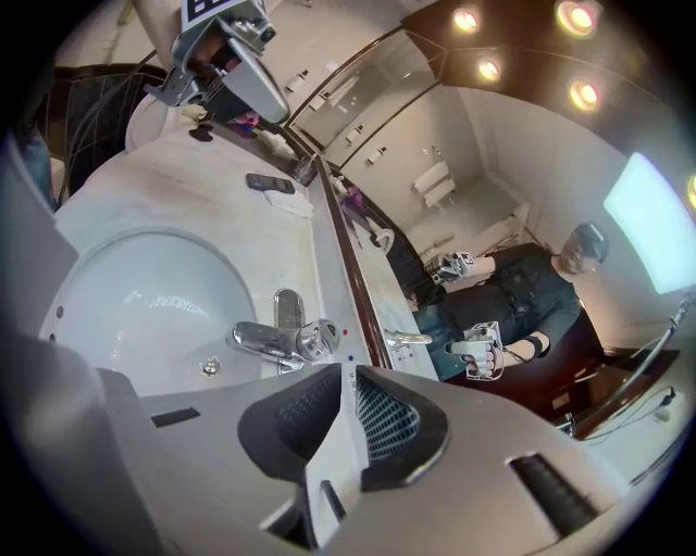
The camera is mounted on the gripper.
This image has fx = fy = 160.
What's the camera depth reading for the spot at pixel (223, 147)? Approx. 43.4 cm.
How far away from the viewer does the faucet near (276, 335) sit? Approx. 19.7 cm.
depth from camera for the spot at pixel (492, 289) Approx. 61.8 cm.
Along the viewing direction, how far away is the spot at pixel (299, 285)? Approx. 38.6 cm.
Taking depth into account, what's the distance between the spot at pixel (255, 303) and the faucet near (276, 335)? Approx. 12.0 cm.
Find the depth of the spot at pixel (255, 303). Approx. 28.0 cm.
